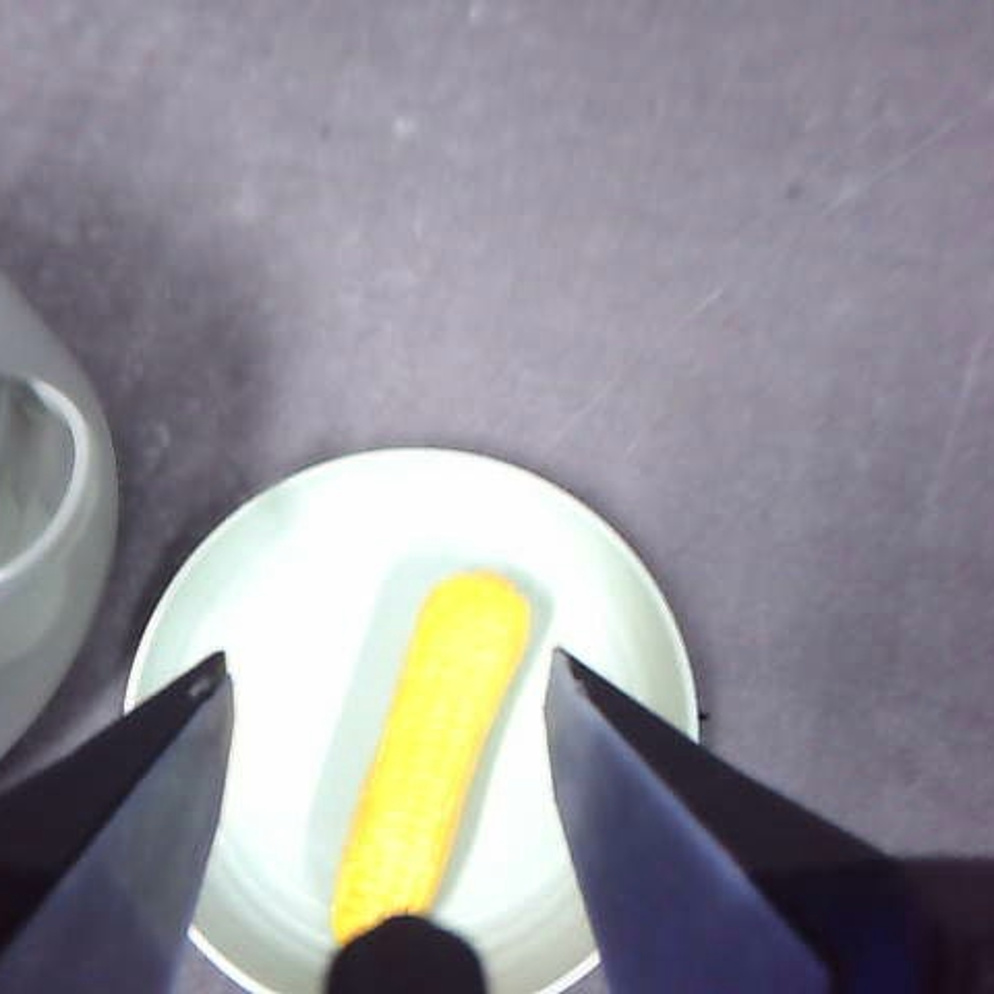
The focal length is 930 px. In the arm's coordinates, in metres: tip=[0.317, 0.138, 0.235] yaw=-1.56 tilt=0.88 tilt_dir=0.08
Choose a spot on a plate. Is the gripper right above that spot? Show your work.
Plate: at (624, 601)
Spot straight below the gripper: (429, 858)
Error right in the picture ≈ 0.072 m
Error up in the picture ≈ 0.089 m
Picture right, in the arm's axes = (cos(yaw), sin(yaw)) = (cos(-1.56), sin(-1.56)) = (0.011, -1.000)
Picture up, in the arm's axes = (-sin(yaw), cos(yaw)) = (1.000, 0.011)
Move = error right × picture right + error up × picture up = 0.072 × (0.011, -1.000) + 0.089 × (1.000, 0.011) = (0.090, -0.071) m
New position = tip + move = (0.317, 0.138) + (0.090, -0.071) = (0.407, 0.067) m
Length of the move = √(0.090² + (-0.071)²) = 0.115 m
Lined up (within 0.02 m)? 0.115 ≥ 0.02, so no
